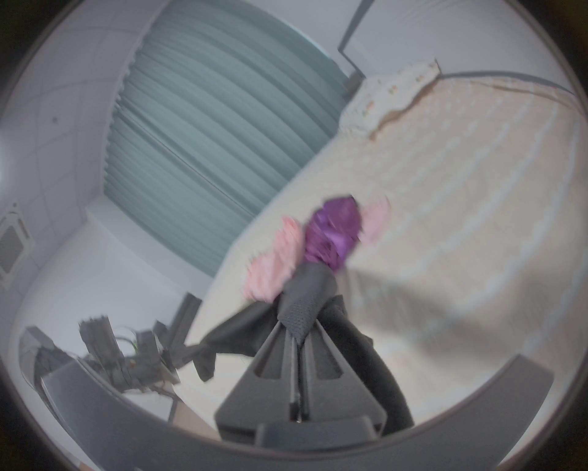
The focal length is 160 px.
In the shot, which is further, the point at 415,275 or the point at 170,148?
the point at 170,148

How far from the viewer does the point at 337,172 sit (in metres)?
0.58

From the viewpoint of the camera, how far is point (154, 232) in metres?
2.14

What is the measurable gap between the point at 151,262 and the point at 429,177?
312.7 centimetres

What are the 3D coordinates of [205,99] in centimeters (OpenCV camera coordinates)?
(-84.4, -130.8, 109.8)

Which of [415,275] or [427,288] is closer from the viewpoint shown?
[427,288]

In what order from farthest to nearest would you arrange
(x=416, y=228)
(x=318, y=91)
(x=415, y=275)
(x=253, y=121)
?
(x=253, y=121) > (x=318, y=91) > (x=416, y=228) > (x=415, y=275)

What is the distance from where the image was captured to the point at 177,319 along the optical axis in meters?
1.86

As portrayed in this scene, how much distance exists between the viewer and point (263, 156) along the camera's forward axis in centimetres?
145.7

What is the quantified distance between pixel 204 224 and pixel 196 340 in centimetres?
160.9

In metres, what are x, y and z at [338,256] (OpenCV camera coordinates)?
(0.084, 0.037, 0.286)

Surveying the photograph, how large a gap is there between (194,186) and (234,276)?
143.6 cm

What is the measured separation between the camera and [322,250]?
1.019 ft

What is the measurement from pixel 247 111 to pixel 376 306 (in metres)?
1.69

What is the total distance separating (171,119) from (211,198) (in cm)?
102.2

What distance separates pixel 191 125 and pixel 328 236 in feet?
6.05

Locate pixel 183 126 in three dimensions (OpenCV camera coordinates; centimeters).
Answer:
(-115.2, -114.0, 124.3)

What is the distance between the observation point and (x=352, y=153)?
0.57 meters

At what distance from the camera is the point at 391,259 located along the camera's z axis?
8.54 inches

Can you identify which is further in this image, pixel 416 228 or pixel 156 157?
pixel 156 157

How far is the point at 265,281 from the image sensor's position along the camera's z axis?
1.052ft

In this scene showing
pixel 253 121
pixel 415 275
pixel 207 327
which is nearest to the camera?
pixel 415 275

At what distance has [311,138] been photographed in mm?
1342
